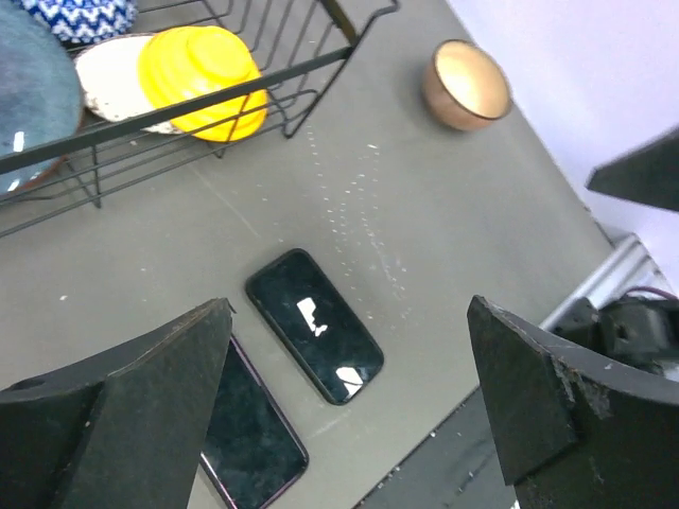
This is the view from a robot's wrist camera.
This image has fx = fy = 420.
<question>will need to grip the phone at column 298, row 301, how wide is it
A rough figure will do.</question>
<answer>Something like 74 mm.</answer>
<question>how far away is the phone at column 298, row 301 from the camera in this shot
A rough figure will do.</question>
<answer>Close to 403 mm.</answer>
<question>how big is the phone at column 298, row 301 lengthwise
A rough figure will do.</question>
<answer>151 mm, roughly.</answer>
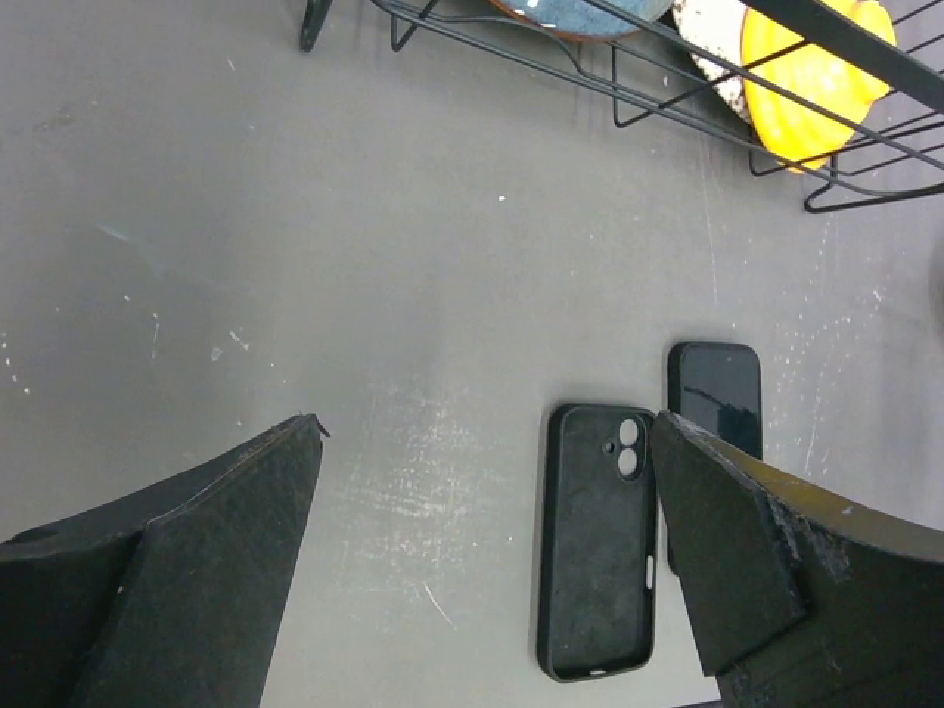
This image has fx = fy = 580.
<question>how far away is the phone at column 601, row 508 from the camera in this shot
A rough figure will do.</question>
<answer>Close to 333 mm.</answer>
